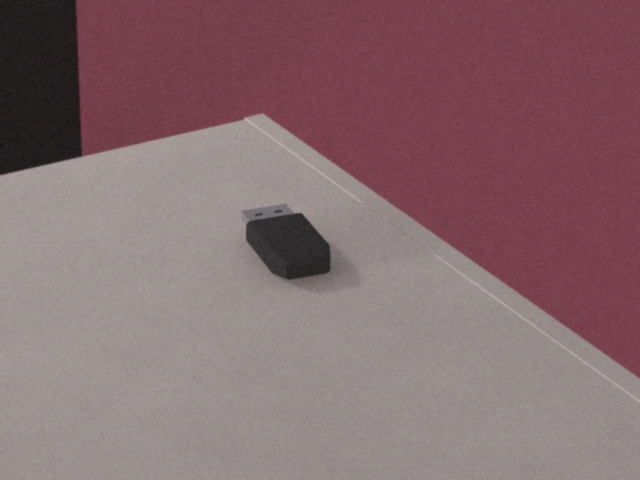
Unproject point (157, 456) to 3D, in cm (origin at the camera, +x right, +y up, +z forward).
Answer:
(-3.9, -5.2, 44.5)

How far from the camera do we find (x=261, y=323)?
19.74 inches

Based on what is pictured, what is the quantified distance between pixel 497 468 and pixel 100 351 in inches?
4.38

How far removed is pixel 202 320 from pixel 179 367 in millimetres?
25

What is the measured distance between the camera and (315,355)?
0.49 meters

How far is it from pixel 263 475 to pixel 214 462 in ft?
0.04

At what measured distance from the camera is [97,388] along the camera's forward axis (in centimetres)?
47.1

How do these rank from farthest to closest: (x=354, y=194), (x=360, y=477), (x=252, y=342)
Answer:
(x=354, y=194), (x=252, y=342), (x=360, y=477)

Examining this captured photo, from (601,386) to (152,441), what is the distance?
0.382 ft

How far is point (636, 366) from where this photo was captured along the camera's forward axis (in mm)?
2618

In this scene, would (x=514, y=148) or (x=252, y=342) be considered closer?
(x=252, y=342)

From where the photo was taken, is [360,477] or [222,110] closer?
[360,477]

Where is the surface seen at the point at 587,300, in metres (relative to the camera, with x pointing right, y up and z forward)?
(0.400, -0.090, 2.781)

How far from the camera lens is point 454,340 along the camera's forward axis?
1.628ft

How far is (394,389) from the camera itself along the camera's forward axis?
0.47 metres

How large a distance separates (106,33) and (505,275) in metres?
1.19

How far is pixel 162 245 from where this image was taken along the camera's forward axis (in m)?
0.54

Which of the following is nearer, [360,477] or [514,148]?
[360,477]

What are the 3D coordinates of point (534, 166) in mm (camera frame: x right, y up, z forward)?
(367, 126, 3189)

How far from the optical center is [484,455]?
0.45 m

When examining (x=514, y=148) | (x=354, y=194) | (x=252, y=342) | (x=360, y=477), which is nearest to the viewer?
(x=360, y=477)

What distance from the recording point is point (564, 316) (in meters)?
2.74

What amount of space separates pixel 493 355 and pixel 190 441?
0.09m
